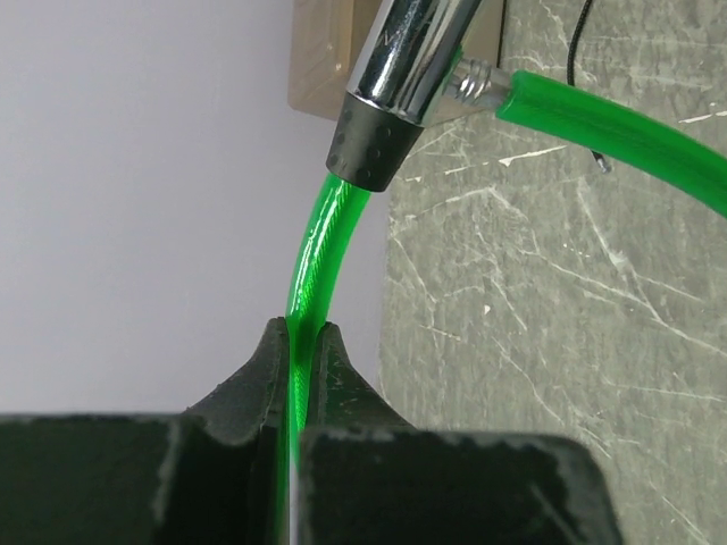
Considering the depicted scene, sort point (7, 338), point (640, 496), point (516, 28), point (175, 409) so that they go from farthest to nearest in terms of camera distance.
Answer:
point (175, 409) → point (7, 338) → point (516, 28) → point (640, 496)

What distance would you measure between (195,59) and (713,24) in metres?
0.610

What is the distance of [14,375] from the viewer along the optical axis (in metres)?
0.633

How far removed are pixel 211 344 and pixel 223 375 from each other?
0.053 metres

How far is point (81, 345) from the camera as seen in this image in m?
0.664

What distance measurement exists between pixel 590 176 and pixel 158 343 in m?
0.601

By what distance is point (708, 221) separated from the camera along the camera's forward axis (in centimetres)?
38.8

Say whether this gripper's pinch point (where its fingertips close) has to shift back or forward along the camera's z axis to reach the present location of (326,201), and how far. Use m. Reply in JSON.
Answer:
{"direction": "back", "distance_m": 0.022}

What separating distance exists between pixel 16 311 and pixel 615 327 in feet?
2.349

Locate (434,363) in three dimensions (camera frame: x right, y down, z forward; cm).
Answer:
(10.0, 13.1, 70.9)

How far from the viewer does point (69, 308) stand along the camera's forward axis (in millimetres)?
654

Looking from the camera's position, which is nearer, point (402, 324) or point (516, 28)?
point (516, 28)

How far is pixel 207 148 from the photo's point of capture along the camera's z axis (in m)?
0.716

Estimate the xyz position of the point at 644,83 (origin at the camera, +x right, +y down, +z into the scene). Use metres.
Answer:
(0.242, -0.164, 0.438)

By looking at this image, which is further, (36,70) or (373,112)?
(36,70)

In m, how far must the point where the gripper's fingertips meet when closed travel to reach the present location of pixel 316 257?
0.029

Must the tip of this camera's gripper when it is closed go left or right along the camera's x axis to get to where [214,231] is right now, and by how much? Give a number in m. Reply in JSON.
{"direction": "left", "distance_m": 0.211}

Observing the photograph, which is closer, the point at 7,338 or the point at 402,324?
the point at 7,338

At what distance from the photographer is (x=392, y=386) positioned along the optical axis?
0.814 m

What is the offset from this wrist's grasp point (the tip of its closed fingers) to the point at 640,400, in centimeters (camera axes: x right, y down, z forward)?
(25.1, 9.0, 28.2)

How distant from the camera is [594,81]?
19.05 inches

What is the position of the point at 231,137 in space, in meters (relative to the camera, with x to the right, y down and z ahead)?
(-0.201, -0.203, 0.730)

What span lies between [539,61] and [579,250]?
219mm

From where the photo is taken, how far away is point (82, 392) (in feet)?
2.197

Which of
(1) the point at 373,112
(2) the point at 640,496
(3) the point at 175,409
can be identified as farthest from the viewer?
(3) the point at 175,409

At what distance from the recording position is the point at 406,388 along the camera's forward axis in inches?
30.50

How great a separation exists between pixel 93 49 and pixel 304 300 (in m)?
0.690
